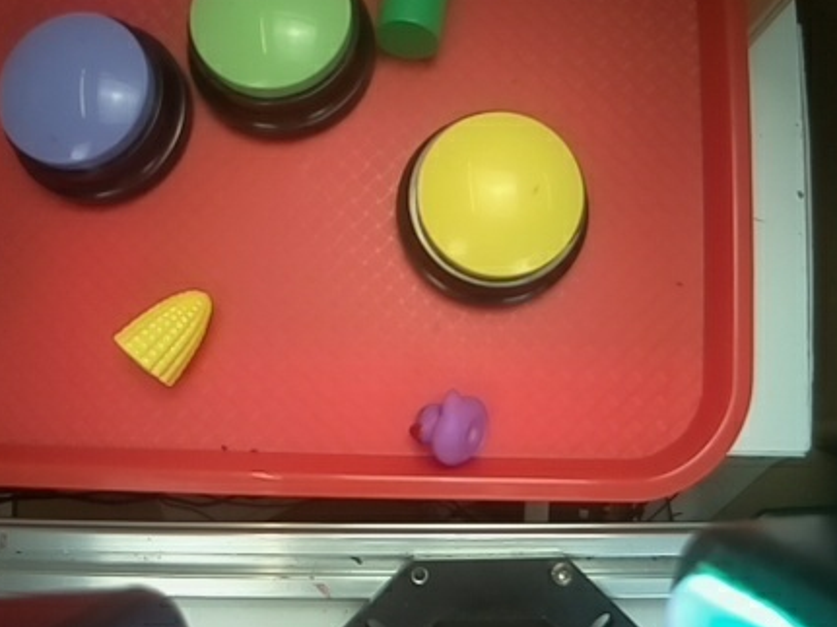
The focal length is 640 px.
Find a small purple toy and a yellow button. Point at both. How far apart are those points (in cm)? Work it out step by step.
Small purple toy: at (455, 428), depth ≈ 27.4 cm
Yellow button: at (496, 195), depth ≈ 26.2 cm
Gap in the image plane ≈ 9.7 cm
Depth gap = 27.4 - 26.2 = 1.2 cm
Total distance = √(gap in the image plane² + depth gap²) = √(9.7² + 1.2²) = 9.8 cm
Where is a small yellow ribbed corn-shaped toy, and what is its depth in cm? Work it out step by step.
Pixel: (166, 336)
Edge pixels: (137, 366), (209, 295)
Size in the image = √((209 - 137)² + (366 - 295)²) = 101 px
Physical size ≈ 4.3 cm
Depth = focal length · physical size / size in the image = 640 · 4.3 / 101 = 27.2 cm
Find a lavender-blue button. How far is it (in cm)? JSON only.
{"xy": [82, 88], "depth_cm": 26.1}
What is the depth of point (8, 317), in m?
0.286
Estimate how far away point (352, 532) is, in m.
0.288
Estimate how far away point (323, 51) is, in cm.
26.4
